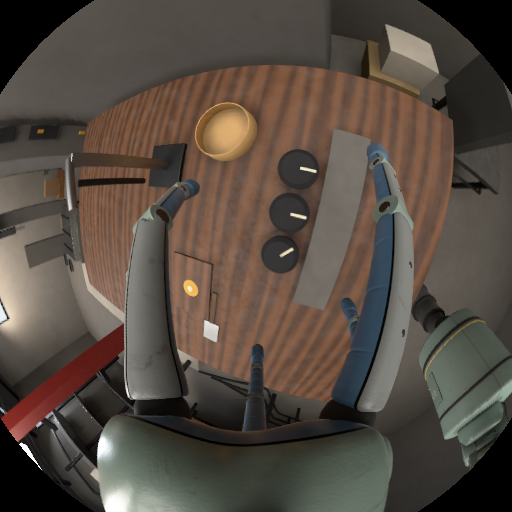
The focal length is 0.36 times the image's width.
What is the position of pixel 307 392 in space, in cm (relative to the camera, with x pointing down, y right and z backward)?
(56.4, 21.3, -58.6)

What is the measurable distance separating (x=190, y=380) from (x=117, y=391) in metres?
2.915

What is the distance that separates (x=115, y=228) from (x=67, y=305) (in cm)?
632.6

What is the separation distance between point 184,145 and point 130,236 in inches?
17.02

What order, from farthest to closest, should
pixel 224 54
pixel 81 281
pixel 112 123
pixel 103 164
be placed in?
pixel 81 281, pixel 112 123, pixel 224 54, pixel 103 164

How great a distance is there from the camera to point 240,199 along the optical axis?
1.464 ft

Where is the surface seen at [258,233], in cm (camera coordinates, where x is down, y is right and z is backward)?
(-5.7, 0.6, -45.8)

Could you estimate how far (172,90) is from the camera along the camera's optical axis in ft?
1.292

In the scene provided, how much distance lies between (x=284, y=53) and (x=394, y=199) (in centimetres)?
69.8

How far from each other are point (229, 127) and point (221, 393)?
316.0cm

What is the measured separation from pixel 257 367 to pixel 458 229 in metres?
1.795

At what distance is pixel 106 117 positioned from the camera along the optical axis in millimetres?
505

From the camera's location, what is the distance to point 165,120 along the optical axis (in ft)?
1.428

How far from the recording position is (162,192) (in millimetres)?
513

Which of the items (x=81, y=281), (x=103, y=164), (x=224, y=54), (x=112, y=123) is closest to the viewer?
(x=103, y=164)

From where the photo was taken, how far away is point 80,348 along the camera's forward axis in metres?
3.518

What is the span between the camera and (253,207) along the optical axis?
0.443m

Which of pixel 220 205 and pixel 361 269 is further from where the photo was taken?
pixel 220 205

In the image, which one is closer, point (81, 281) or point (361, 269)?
point (361, 269)

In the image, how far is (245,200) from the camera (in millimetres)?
443

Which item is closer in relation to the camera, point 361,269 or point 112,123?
point 361,269

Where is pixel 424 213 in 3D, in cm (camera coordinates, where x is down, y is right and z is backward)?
(-10.6, 41.9, -30.8)

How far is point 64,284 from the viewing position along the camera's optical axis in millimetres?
3323
